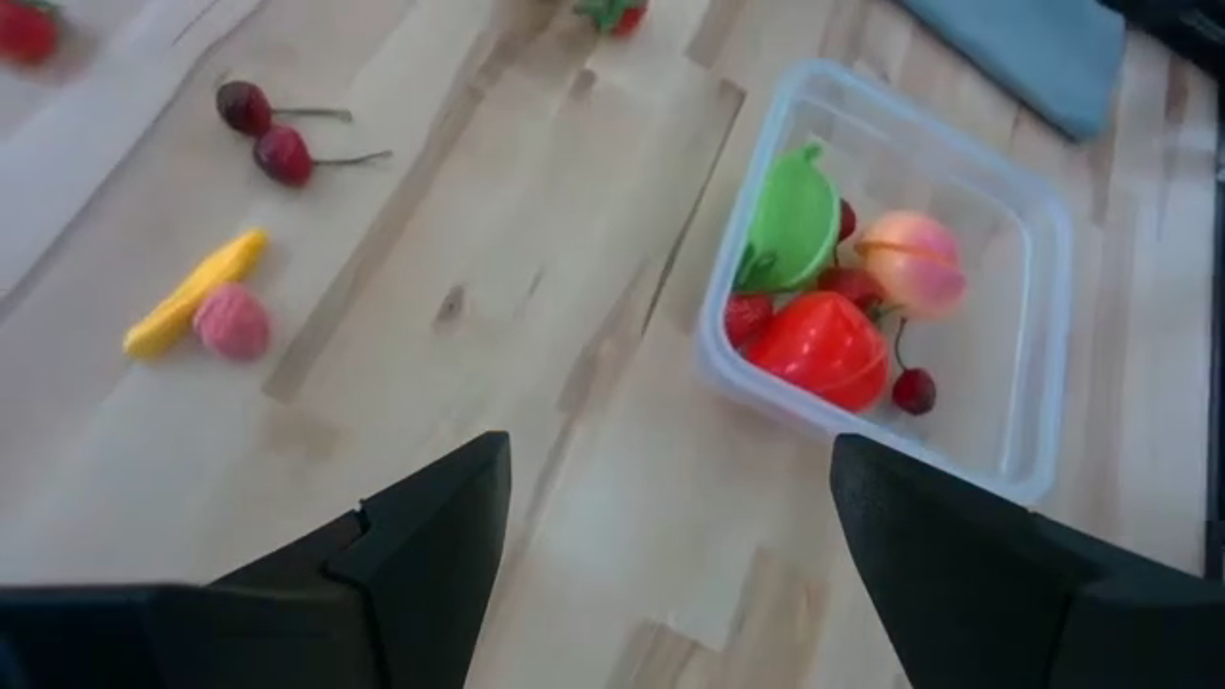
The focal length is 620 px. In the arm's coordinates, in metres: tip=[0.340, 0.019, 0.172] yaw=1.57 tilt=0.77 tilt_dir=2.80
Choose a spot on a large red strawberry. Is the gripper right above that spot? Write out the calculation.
Large red strawberry: pixel (825, 349)
Where the gripper would land: (521, 535)
Offset right in the picture ≈ 0.116 m
Offset up in the picture ≈ 0.073 m
Picture right, in the arm's axes = (cos(yaw), sin(yaw)) = (cos(1.57), sin(1.57)) = (0.001, 1.000)
Picture up, in the arm's axes = (-sin(yaw), cos(yaw)) = (-1.000, 0.001)
Move = offset right × picture right + offset up × picture up = 0.116 × (0.001, 1.000) + 0.073 × (-1.000, 0.001) = (-0.073, 0.116) m
New position = tip + move = (0.340, 0.019) + (-0.073, 0.116) = (0.267, 0.135) m
Distance to move = √((-0.073)² + 0.116²) = 0.137 m
Lined up (within 0.02 m)? 0.137 ≥ 0.02, so no
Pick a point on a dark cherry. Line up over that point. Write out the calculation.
Dark cherry: pixel (912, 391)
Where the gripper would land: (521, 535)
Offset right in the picture ≈ 0.191 m
Offset up in the picture ≈ 0.072 m
Picture right, in the arm's axes = (cos(yaw), sin(yaw)) = (cos(1.57), sin(1.57)) = (0.001, 1.000)
Picture up, in the arm's axes = (-sin(yaw), cos(yaw)) = (-1.000, 0.001)
Move = offset right × picture right + offset up × picture up = 0.191 × (0.001, 1.000) + 0.072 × (-1.000, 0.001) = (-0.072, 0.191) m
New position = tip + move = (0.340, 0.019) + (-0.072, 0.191) = (0.268, 0.210) m
Distance to move = √((-0.072)² + 0.191²) = 0.204 m
Lined up before the move (within 0.02 m)? 0.204 ≥ 0.02, so no
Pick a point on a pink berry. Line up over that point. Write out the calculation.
Pink berry: pixel (236, 320)
Where the gripper would land: (521, 535)
Offset right in the picture ≈ -0.115 m
Offset up in the picture ≈ 0.073 m
Picture right, in the arm's axes = (cos(yaw), sin(yaw)) = (cos(1.57), sin(1.57)) = (0.001, 1.000)
Picture up, in the arm's axes = (-sin(yaw), cos(yaw)) = (-1.000, 0.001)
Move = offset right × picture right + offset up × picture up = -0.115 × (0.001, 1.000) + 0.073 × (-1.000, 0.001) = (-0.073, -0.115) m
New position = tip + move = (0.340, 0.019) + (-0.073, -0.115) = (0.267, -0.096) m
Distance to move = √((-0.073)² + (-0.115)²) = 0.136 m
Lined up before the move (within 0.02 m)? 0.136 ≥ 0.02, so no
